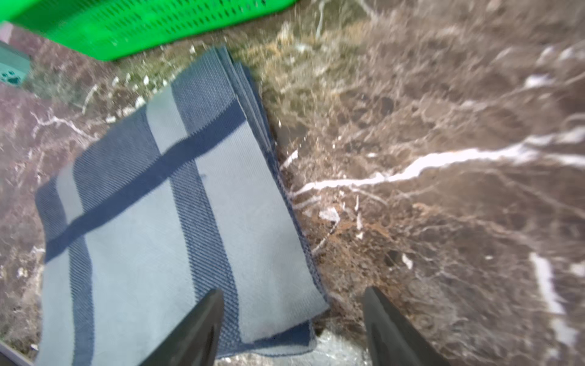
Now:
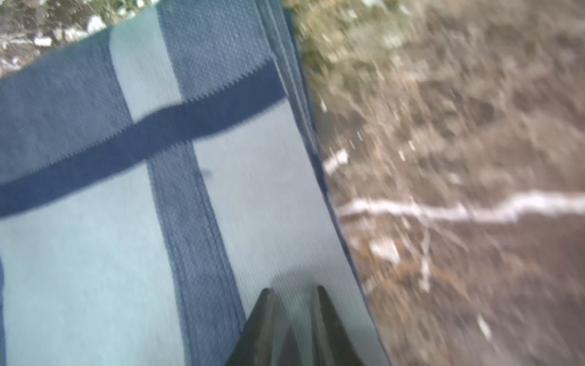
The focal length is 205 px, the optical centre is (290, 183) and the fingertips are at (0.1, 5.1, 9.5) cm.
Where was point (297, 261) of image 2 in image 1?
[259, 222]
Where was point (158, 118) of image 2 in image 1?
[175, 149]
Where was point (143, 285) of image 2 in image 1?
[170, 257]
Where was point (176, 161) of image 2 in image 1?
[186, 173]
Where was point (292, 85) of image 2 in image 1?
[251, 112]
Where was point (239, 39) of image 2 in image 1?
[216, 92]
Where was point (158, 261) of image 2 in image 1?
[178, 239]
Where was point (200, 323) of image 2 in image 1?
[204, 274]
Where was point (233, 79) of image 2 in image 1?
[215, 116]
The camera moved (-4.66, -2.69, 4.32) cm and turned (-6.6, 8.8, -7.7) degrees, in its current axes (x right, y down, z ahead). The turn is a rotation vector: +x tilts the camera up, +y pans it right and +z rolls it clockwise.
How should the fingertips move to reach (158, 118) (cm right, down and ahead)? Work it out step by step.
Same point in image 1: (175, 149)
Lens distortion: small
Corrected for the turn = (175, 149) rotated by (6.6, -8.8, 7.7) degrees = (133, 99)
Disparity in x = 133 - 158 = -25 px
Pixels from centre = 133 - 290 = -157 px
Depth = (focal length × move right - pixels from centre × move ahead) / disparity = (205 × (-4.66) - (-157) × 4.32) / (-25) = (-955.3 - (-678.24)) / (-25) = -277.06 / (-25) = 11.1 cm
Right of the camera ≈ -7.1 cm
Down from the camera ≈ -3.3 cm
From the fingertips = (right, down, depth) - fingertips = (-7.1, -3.3, 11.1) - (0.1, 5.1, 9.5) = (-7.2, -8.4, 1.6) cm
Would closing now pinch that exact spot? no
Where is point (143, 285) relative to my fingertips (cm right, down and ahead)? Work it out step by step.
Same point in image 1: (170, 257)
Lens distortion: small
Corrected for the turn = (170, 257) rotated by (6.6, -8.8, 7.7) degrees = (120, 218)
Disparity in y = 218 - 285 = -67 px
Pixels from centre = 218 - 183 = 35 px
Depth = (focal length × move down - pixels from centre × move ahead) / disparity = (205 × (-2.69) - 35 × 4.32) / (-67) = (-551.45 - 151.2) / (-67) = -702.65 / (-67) = 10.5 cm
Right of the camera ≈ -7.6 cm
Down from the camera ≈ 4.9 cm
From the fingertips = (right, down, depth) - fingertips = (-7.6, 4.9, 10.5) - (0.1, 5.1, 9.5) = (-7.7, -0.2, 1.0) cm
Would closing now pinch that exact spot? no
